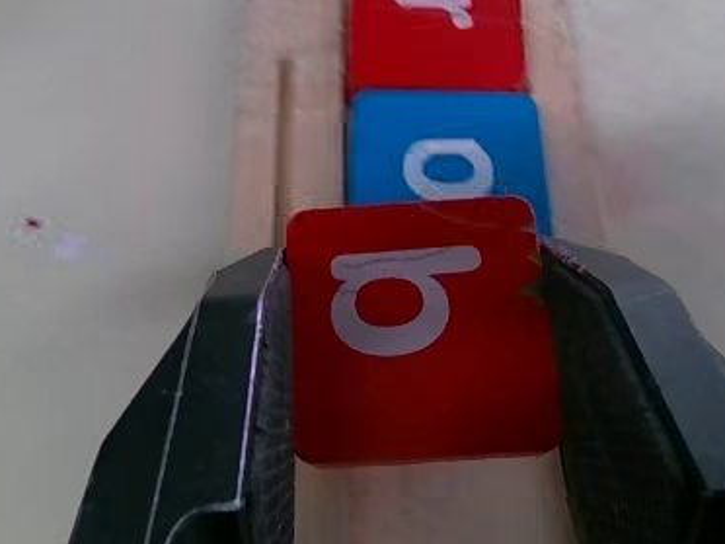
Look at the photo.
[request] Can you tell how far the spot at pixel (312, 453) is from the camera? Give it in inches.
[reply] 3.5 inches.
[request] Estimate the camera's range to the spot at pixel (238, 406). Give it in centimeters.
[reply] 6.5 centimeters.
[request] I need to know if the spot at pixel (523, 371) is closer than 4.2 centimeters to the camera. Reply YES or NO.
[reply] NO.
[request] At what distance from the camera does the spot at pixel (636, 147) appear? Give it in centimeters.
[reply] 12.3 centimeters.
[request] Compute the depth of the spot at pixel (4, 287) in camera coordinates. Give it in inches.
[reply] 4.6 inches.
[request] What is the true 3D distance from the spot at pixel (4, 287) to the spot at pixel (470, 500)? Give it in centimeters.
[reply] 7.5 centimeters.
